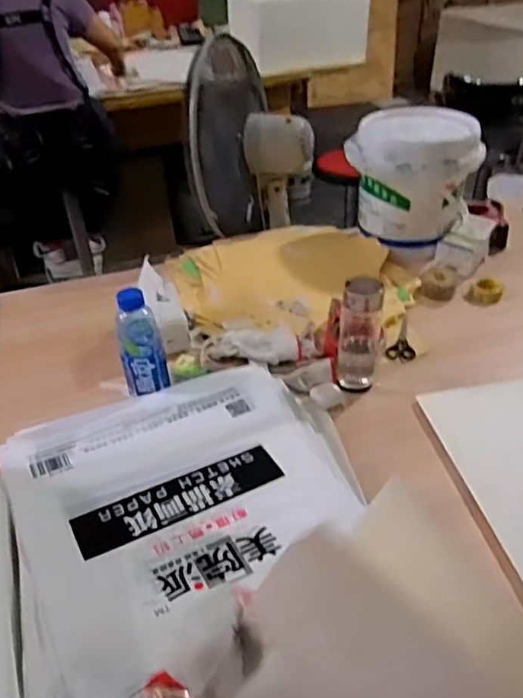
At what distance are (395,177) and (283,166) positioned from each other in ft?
0.953

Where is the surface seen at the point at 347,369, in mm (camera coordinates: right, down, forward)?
(145, 42, 1007)

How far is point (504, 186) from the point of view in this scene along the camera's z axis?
1813 mm

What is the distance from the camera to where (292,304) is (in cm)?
116.7

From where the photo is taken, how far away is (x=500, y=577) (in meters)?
0.696

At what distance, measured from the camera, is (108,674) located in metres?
0.549

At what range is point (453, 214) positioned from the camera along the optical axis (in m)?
1.302

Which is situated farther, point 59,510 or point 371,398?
point 371,398

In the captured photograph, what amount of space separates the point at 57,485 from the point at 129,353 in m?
0.235

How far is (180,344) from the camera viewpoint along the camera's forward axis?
3.580ft

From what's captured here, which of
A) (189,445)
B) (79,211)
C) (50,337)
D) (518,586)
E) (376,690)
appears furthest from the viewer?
(79,211)

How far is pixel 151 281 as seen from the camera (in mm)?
1124

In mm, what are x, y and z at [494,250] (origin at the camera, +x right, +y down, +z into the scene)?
(521, -208, 1385)

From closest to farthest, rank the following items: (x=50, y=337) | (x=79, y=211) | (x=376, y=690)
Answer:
(x=376, y=690)
(x=50, y=337)
(x=79, y=211)

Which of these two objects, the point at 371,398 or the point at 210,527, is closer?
the point at 210,527

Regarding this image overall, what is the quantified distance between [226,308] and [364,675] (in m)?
0.873

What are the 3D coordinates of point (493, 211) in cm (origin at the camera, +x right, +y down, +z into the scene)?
(53.4, -30.2, 144.0)

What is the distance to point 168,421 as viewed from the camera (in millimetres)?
863

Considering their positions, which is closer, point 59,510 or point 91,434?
point 59,510

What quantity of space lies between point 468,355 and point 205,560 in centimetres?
64.6

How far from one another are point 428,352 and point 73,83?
152.5 centimetres

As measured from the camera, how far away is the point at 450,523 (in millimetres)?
781

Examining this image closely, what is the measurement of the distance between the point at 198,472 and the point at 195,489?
30 mm
